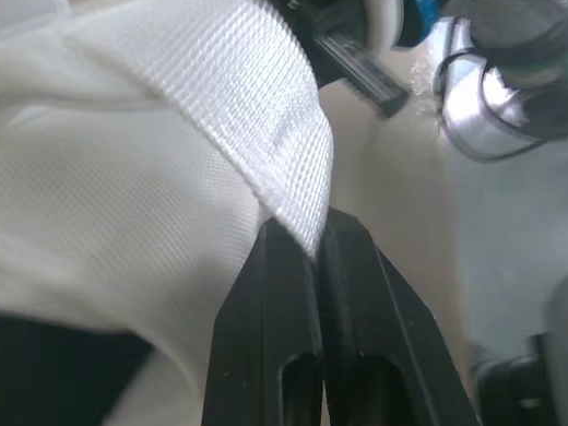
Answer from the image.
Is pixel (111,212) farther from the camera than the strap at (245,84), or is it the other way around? pixel (111,212)
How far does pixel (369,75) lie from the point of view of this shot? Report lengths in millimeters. around 161 mm
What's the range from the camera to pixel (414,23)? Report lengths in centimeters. around 20.0 cm
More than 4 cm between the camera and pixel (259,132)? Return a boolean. true
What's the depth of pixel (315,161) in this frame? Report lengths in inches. around 3.1 in
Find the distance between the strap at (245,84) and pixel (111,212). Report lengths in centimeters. around 4.4 cm
